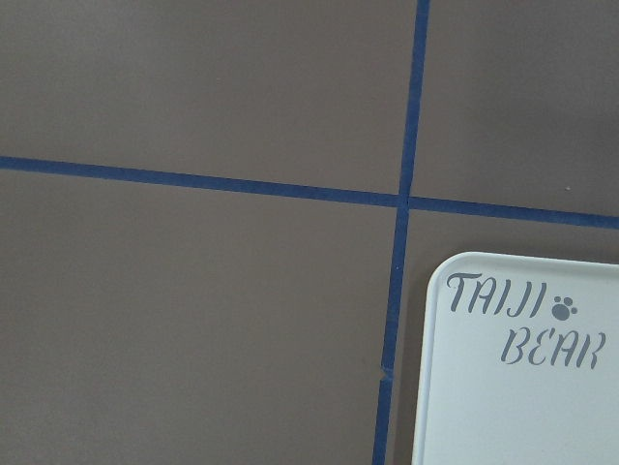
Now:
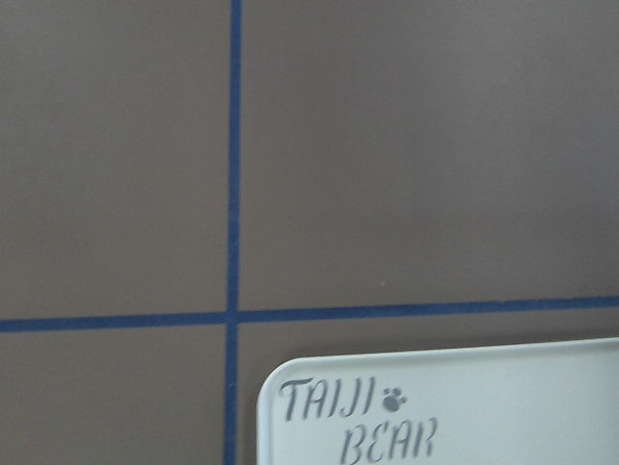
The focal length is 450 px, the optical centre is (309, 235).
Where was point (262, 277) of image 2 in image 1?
[440, 164]
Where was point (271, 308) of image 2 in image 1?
[445, 198]
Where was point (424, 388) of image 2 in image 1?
[597, 301]
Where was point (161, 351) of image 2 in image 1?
[331, 226]
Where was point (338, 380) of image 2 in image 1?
[508, 280]
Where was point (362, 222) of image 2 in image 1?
[555, 116]
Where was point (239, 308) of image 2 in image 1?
[411, 193]
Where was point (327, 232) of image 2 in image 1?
[515, 123]
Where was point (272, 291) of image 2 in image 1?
[448, 180]
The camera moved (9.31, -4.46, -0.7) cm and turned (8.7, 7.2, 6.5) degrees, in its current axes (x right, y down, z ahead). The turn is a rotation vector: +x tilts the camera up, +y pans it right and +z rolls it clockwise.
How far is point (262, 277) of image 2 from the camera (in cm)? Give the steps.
Same point in image 1: (440, 164)
Lens distortion: small
Without the rotation = (440, 164) rotated by (-8.7, -7.2, -6.5) degrees = (375, 223)
Parallax in x = 375 - 262 = 113 px
Pixels from centre = 375 - 309 = 66 px
Depth = (focal length * move right - pixels from centre * move ahead) / parallax = (450 * 9.31 - 66 * (-0.7)) / 113 = (4189.5 - (-46.2)) / 113 = 4235.7 / 113 = 37.5 cm
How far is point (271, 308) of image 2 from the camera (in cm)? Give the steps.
Same point in image 1: (445, 198)
Lens distortion: small
Without the rotation = (445, 198) rotated by (-8.7, -7.2, -6.5) degrees = (384, 255)
Parallax in x = 384 - 271 = 113 px
Pixels from centre = 384 - 309 = 75 px
Depth = (focal length * move right - pixels from centre * move ahead) / parallax = (450 * 9.31 - 75 * (-0.7)) / 113 = (4189.5 - (-52.5)) / 113 = 4242 / 113 = 37.5 cm
